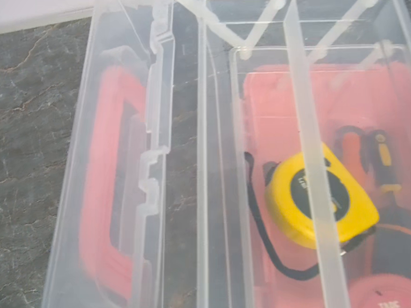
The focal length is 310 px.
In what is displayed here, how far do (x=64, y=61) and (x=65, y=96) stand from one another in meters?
0.055

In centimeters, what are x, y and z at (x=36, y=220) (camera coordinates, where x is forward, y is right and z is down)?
(30.1, -17.7, 6.7)

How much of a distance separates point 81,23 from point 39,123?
158 millimetres

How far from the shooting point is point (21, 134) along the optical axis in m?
0.340

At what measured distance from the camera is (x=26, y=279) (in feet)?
0.910

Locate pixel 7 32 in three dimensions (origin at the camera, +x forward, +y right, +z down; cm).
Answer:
(40.3, -28.5, -16.6)

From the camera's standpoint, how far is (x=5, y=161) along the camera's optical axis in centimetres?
32.4

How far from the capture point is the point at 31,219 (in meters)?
0.301

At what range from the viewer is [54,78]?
1.238 ft

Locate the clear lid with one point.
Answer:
[64,291]

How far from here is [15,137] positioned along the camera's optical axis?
33.8 centimetres

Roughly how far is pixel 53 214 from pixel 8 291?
0.264 feet

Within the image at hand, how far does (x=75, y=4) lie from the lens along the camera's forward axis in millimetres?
430

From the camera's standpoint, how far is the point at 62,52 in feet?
1.298
